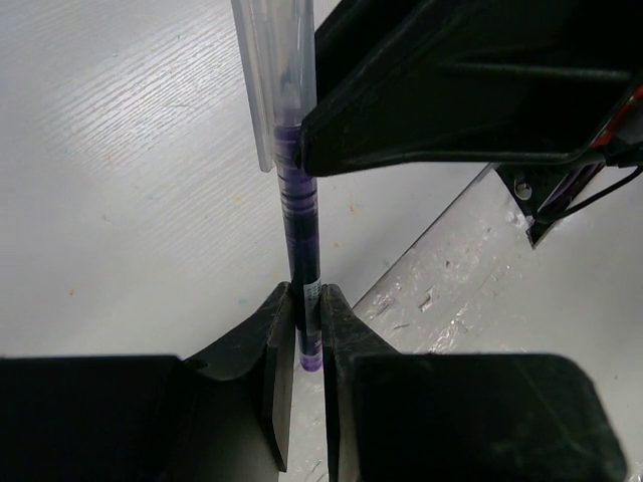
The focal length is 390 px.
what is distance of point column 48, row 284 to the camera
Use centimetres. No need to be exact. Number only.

27

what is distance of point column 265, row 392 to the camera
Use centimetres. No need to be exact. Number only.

8

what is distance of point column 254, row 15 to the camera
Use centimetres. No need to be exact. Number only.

7

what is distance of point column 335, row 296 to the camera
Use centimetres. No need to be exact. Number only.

13

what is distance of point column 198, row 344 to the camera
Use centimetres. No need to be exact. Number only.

30

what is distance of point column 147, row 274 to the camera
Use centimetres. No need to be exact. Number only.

29

